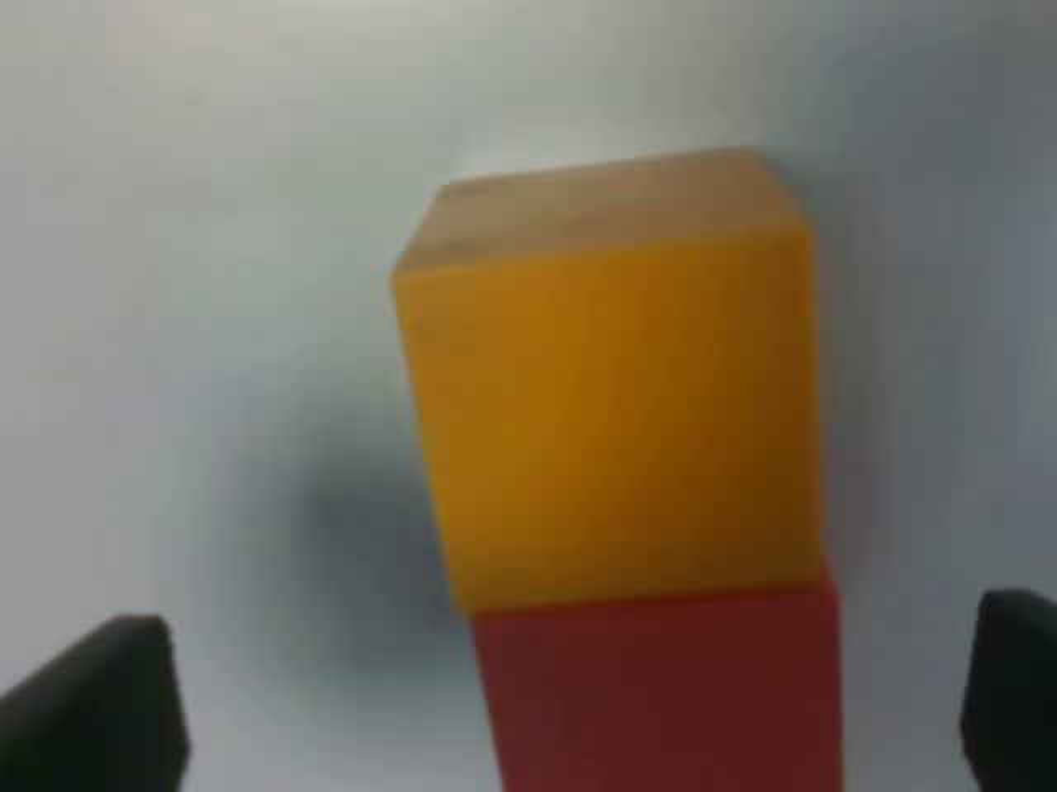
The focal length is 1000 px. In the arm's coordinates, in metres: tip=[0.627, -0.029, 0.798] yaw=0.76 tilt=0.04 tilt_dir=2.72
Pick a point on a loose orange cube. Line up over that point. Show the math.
Loose orange cube: at (611, 414)
Going straight down, the gripper lands at: (552, 647)
Offset right in the image ≈ 0.006 m
Offset up in the image ≈ 0.032 m
Image right, in the arm's axes = (cos(yaw), sin(yaw)) = (cos(0.76), sin(0.76)) = (0.725, 0.689)
Image up, in the arm's axes = (-sin(yaw), cos(yaw)) = (-0.689, 0.725)
Move = offset right × image right + offset up × image up = 0.006 × (0.725, 0.689) + 0.032 × (-0.689, 0.725) = (-0.018, 0.027) m
Goal = tip + move = (0.627, -0.029) + (-0.018, 0.027) = (0.609, -0.002) m
Distance to move = √((-0.018)² + 0.027²) = 0.032 m
Lined up to begin with (within 0.02 m)? 0.032 ≥ 0.02, so no
